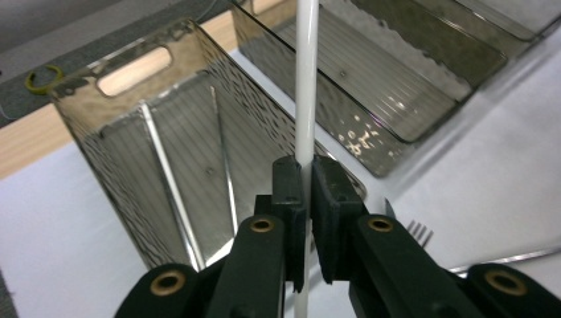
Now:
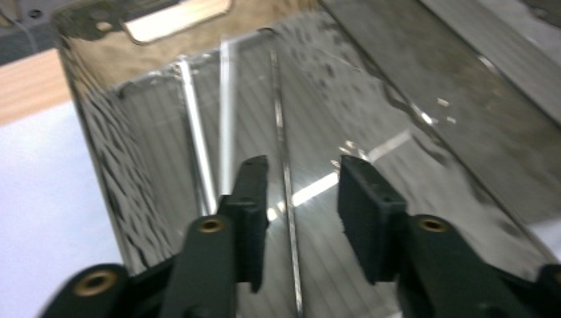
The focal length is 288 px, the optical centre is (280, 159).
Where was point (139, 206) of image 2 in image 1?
[128, 204]
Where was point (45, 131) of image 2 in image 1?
[48, 171]
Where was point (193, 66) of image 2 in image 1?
[152, 106]
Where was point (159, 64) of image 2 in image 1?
[126, 108]
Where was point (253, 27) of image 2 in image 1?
[191, 71]
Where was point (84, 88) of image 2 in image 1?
[77, 132]
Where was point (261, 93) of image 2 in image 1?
[204, 118]
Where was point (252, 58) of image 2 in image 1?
[194, 94]
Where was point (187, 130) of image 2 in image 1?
[154, 152]
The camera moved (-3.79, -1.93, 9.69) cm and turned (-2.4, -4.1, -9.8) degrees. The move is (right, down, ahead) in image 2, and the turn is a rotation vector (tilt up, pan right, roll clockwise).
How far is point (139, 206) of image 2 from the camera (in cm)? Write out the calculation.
In image 1: (128, 204)
Lens distortion: small
Without the rotation = (128, 204) rotated by (2.4, 4.1, 9.8) degrees = (150, 167)
Parallax in y = 167 - 206 = -39 px
Pixels from centre = 167 - 159 = 8 px
Depth = (focal length * move down - pixels from centre * move ahead) / parallax = (288 * (-1.93) - 8 * 9.69) / (-39) = (-555.84 - 77.52) / (-39) = -633.36 / (-39) = 16.2 cm
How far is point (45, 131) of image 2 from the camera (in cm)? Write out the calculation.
In image 1: (48, 171)
Lens distortion: small
Without the rotation = (48, 171) rotated by (2.4, 4.1, 9.8) degrees = (82, 123)
Parallax in x = 82 - 45 = 37 px
Pixels from centre = 82 - 280 = -198 px
Depth = (focal length * move right - pixels from centre * move ahead) / parallax = (288 * (-3.79) - (-198) * 9.69) / 37 = (-1091.52 - (-1918.62)) / 37 = 827.1 / 37 = 22.4 cm
